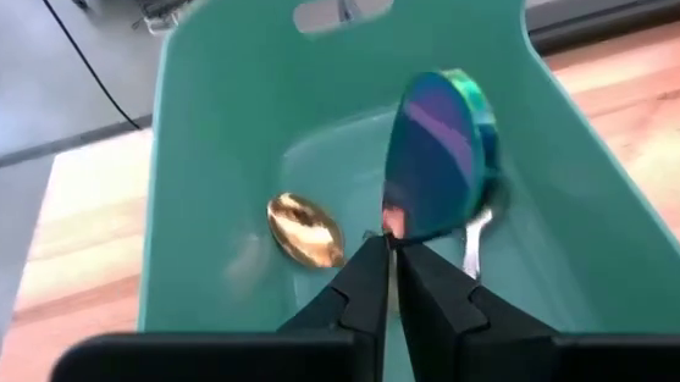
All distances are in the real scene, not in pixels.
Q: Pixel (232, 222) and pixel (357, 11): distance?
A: It's about 14.4 centimetres.
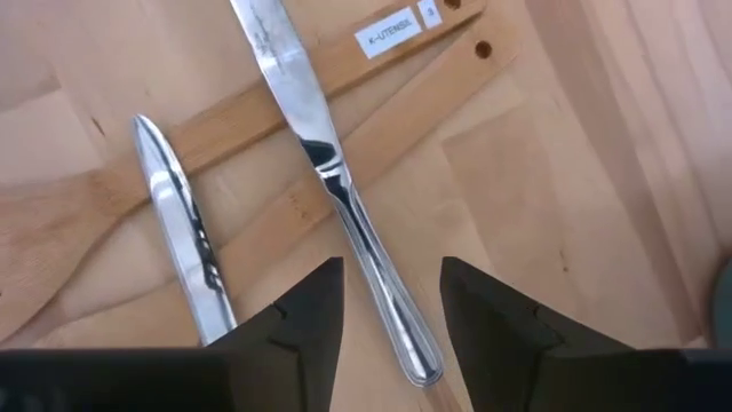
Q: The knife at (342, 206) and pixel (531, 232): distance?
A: It's about 9.4 centimetres.
